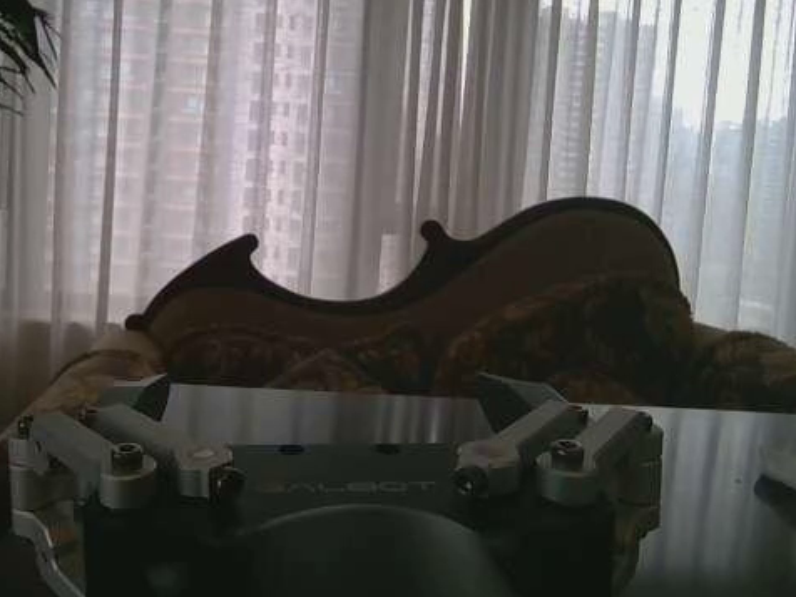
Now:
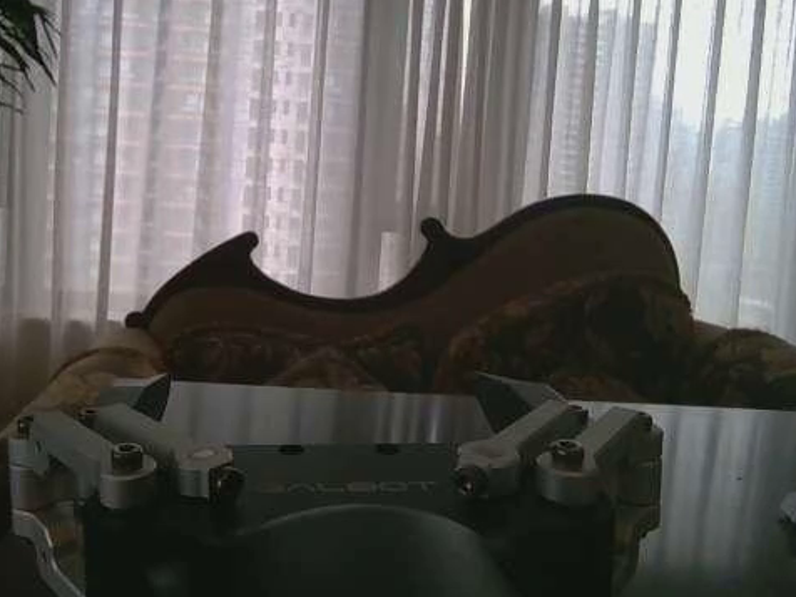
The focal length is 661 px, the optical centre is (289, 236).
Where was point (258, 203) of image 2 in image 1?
[258, 205]
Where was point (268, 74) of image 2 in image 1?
[268, 76]
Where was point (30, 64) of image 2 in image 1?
[31, 66]
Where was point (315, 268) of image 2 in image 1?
[315, 270]
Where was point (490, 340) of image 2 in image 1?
[490, 342]
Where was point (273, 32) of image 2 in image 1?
[273, 34]
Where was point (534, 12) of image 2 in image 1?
[534, 15]
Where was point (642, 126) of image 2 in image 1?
[642, 128]
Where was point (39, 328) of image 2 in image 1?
[39, 330]
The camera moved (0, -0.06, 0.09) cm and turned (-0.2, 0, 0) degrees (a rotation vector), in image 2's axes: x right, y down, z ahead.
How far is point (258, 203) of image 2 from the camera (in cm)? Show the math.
Same point in image 1: (258, 205)
Lens distortion: small
With the camera's turn undone = (258, 205) rotated by (0.2, 0, 0) degrees = (258, 203)
Parallax in x = 258 - 258 = 0 px, too small to triangulate
Depth ≈ 252.7 cm
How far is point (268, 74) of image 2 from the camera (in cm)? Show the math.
Same point in image 1: (268, 76)
Lens distortion: small
With the camera's turn undone = (268, 76) rotated by (0.2, 0, 0) degrees = (268, 74)
Parallax in x = 268 - 268 = 0 px, too small to triangulate
Depth ≈ 250.0 cm
